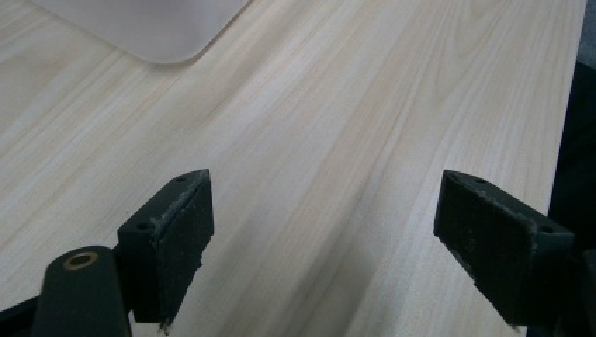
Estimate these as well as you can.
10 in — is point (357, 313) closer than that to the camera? Yep
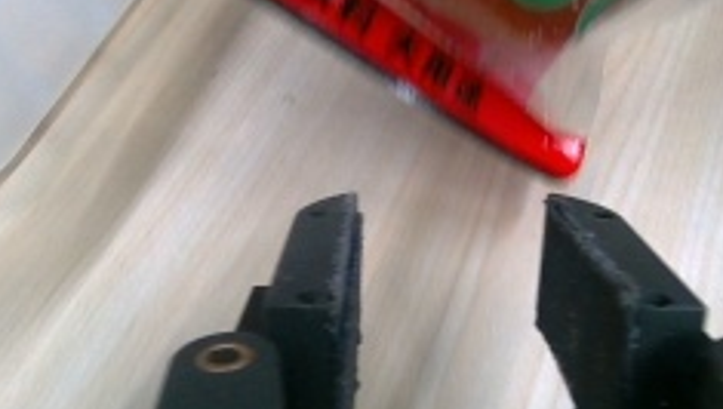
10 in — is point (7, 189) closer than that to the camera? Yep
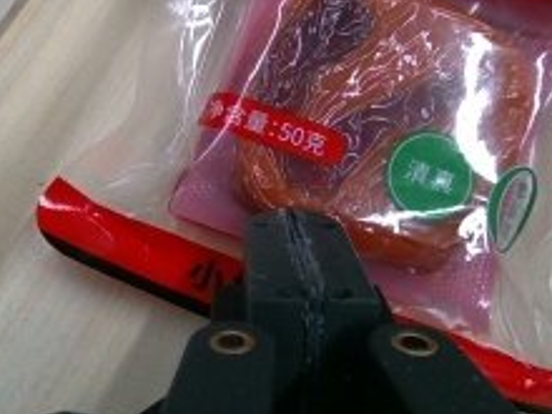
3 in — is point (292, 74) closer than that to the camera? Nope
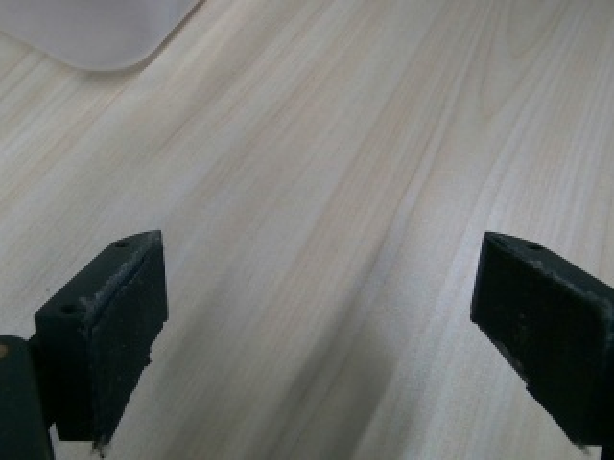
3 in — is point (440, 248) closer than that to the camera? Nope
